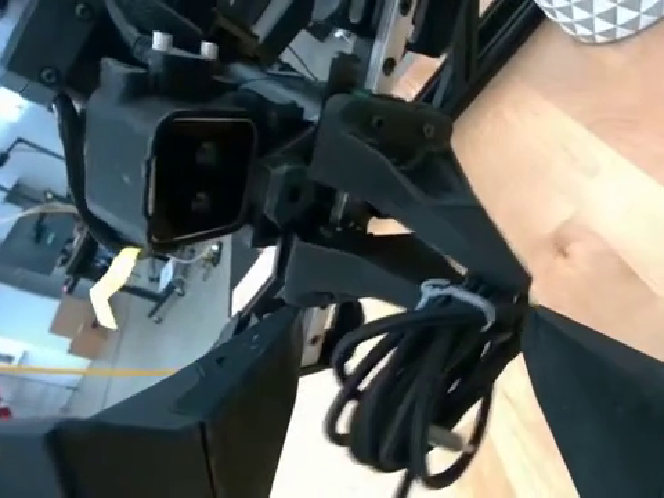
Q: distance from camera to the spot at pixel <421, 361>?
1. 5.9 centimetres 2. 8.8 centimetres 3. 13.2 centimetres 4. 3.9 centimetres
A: 3.
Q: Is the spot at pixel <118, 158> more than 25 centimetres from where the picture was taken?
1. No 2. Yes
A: 1.
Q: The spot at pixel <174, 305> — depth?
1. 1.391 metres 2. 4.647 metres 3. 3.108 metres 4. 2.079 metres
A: 2.
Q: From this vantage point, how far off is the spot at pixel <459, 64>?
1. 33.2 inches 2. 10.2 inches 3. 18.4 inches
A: 3.
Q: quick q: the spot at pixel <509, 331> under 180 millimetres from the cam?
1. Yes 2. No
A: 1.
